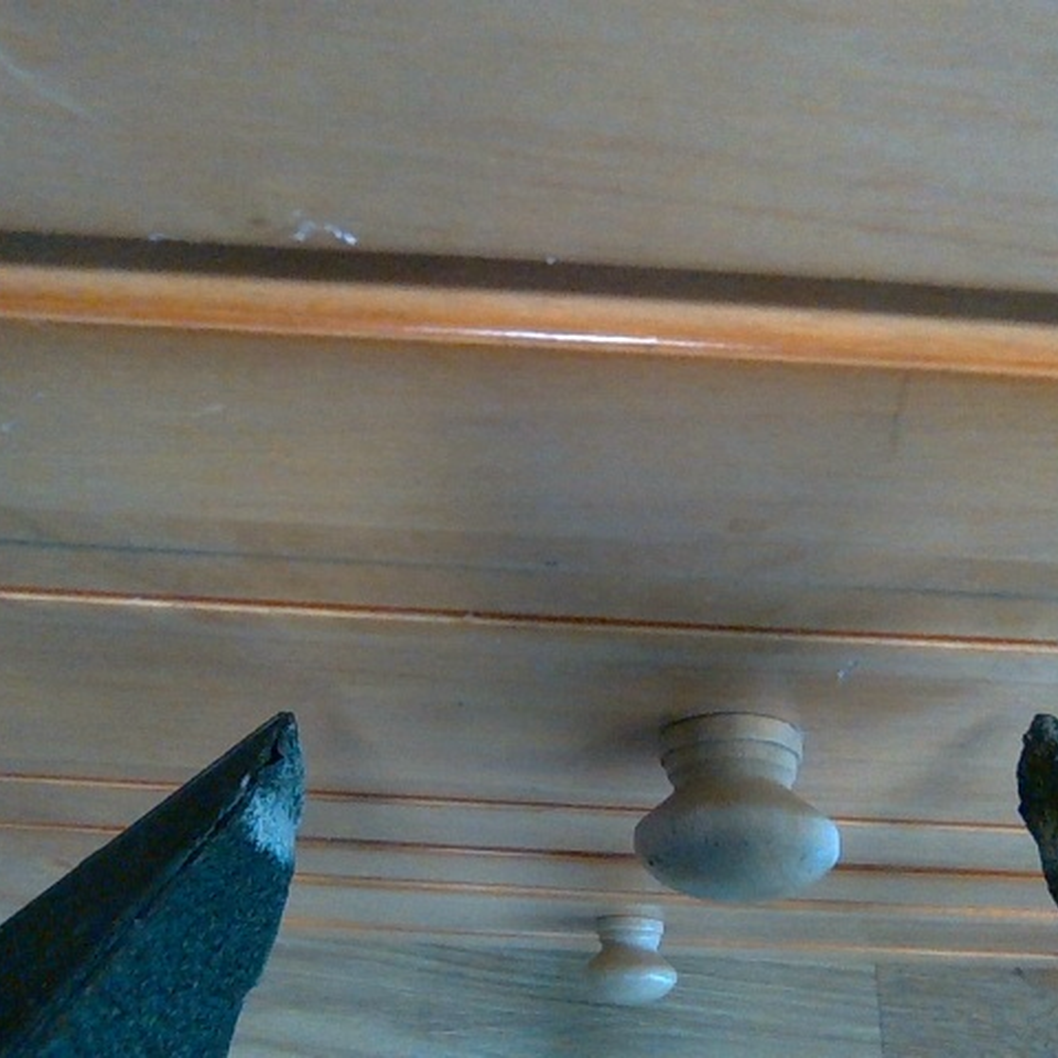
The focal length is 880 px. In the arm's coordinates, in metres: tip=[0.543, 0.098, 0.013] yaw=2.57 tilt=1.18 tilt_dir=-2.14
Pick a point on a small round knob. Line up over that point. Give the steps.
Small round knob: at (627, 975)
Where the gripper would land: (640, 736)
Gap right in the picture ≈ 0.008 m
Gap up in the picture ≈ 0.008 m (measured parallel to the ground, though from here the point appears below the landing spot)
Picture right, in the arm's axes = (cos(yaw), sin(yaw)) = (cos(2.57), sin(2.57)) = (-0.841, 0.541)
Picture up, in the arm's axes = (-sin(yaw), cos(yaw)) = (-0.541, -0.841)
Move = gap right · picture right + gap up · picture up = 0.008 · (-0.841, 0.541) + 0.008 · (-0.541, -0.841) = (-0.011, -0.002) m
Target = tip + move = (0.543, 0.098) + (-0.011, -0.002) = (0.532, 0.096) m
Length of the move = √((-0.011)² + (-0.002)²) = 0.011 m
Lined up before the move (within 0.02 m)? 0.011 < 0.02, so yes
